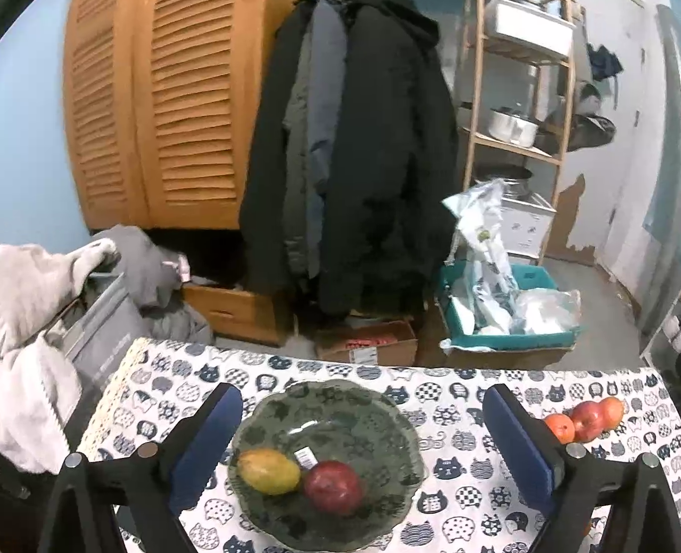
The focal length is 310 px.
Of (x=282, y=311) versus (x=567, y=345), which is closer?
(x=567, y=345)

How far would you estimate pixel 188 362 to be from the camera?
0.47m

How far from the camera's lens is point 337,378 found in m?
0.43

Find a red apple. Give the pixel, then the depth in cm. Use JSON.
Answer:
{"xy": [334, 487], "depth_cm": 28.3}

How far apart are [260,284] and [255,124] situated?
370 millimetres

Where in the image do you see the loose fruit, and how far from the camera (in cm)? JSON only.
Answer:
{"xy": [585, 421], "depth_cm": 32.3}

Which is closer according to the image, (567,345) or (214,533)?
(214,533)

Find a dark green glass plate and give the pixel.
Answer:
(393, 426)

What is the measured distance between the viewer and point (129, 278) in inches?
25.49

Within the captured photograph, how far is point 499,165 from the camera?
893 millimetres

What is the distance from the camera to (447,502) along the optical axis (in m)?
0.28

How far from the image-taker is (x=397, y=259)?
717mm

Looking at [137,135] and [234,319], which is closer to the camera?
[137,135]

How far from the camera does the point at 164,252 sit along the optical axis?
34.58 inches

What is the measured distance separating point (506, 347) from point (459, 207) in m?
0.32

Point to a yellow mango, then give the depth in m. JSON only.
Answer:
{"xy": [270, 472], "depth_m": 0.296}

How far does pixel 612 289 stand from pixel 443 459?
1.85 m

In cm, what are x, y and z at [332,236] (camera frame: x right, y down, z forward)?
(-1.6, -7.9, 59.6)

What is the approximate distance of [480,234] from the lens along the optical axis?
22.45 inches

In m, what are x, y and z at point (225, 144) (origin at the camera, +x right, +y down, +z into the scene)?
(-0.274, -0.314, 0.638)

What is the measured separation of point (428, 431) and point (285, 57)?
28.99 inches
